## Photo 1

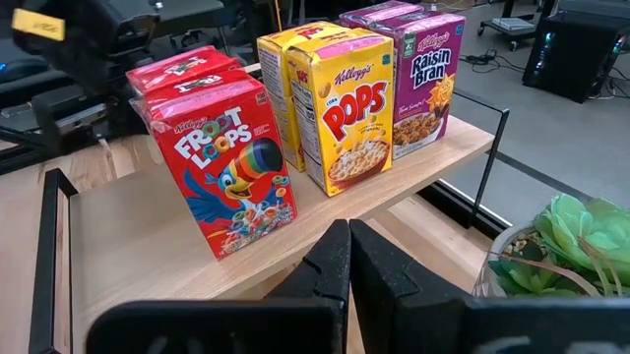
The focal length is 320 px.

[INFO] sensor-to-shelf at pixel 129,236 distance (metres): 0.27
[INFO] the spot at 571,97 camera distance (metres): 2.28
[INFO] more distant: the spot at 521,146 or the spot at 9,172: spot at 521,146
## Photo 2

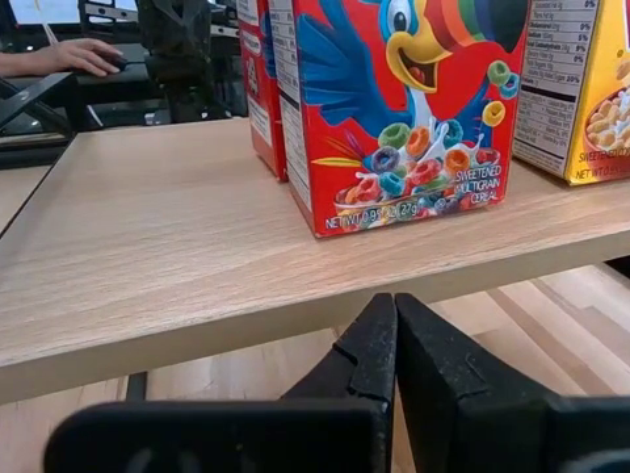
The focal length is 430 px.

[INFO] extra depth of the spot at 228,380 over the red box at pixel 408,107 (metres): 0.15
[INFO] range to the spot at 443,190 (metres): 0.14
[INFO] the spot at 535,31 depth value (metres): 0.16
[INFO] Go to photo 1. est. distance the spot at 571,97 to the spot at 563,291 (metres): 2.74
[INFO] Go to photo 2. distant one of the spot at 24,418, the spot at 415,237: spot at 24,418
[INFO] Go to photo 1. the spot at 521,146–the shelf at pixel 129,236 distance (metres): 2.15
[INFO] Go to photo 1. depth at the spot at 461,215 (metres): 0.43
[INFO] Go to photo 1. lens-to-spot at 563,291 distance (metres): 0.20
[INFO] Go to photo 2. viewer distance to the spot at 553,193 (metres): 0.16
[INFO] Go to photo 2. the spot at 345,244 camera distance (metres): 0.14
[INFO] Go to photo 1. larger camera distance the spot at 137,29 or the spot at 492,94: spot at 492,94
